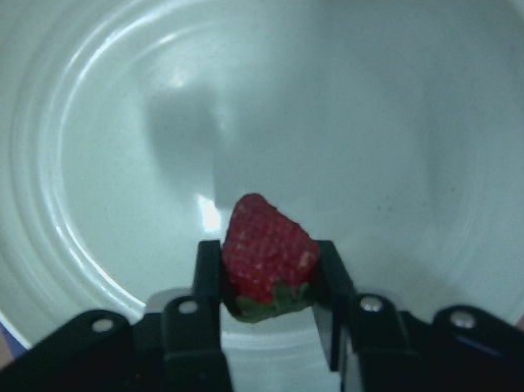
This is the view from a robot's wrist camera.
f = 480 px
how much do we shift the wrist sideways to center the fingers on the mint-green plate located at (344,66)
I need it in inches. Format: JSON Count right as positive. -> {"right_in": 0.9}
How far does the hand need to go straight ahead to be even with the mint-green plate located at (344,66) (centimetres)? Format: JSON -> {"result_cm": 0.9}
